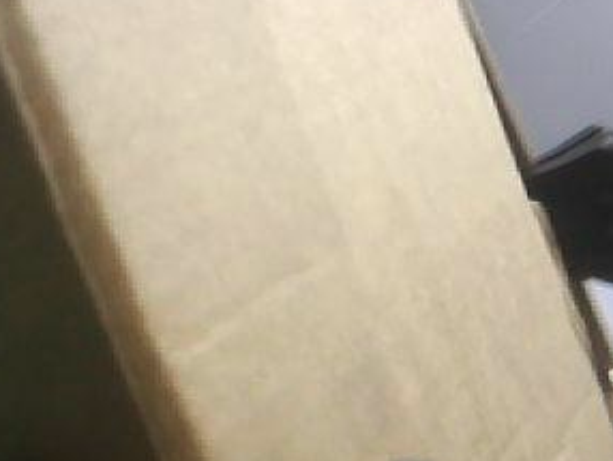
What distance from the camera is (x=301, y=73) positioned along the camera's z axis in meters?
0.151

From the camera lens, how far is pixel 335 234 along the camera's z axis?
14.7 centimetres

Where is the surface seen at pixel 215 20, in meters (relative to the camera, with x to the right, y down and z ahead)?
(-0.011, -0.026, 0.132)

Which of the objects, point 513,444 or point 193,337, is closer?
point 193,337

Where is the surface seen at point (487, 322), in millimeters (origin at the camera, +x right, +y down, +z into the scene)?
(33, 17, 197)

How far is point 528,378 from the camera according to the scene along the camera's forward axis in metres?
0.211

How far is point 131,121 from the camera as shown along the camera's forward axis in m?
0.110

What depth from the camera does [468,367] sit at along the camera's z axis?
180 millimetres

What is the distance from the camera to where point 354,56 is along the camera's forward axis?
0.563 feet

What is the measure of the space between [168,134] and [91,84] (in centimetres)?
1.3

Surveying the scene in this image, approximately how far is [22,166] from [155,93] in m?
0.021

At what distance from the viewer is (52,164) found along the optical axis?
0.099 m

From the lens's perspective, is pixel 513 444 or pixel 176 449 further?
pixel 513 444

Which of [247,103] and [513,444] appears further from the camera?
[513,444]

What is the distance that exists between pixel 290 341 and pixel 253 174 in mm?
21

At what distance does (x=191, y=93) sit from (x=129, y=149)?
0.055 feet

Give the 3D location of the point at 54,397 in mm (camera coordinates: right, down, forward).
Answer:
(-26, 17, 108)

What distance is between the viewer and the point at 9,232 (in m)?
0.104

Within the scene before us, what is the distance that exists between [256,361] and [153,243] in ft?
0.067

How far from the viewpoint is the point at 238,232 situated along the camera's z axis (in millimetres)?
124

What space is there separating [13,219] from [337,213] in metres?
0.057
